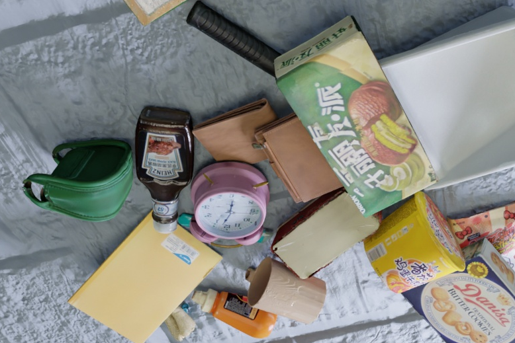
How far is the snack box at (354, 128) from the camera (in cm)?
76.4
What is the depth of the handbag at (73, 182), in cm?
82.0
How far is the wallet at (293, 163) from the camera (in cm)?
83.3
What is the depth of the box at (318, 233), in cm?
92.5
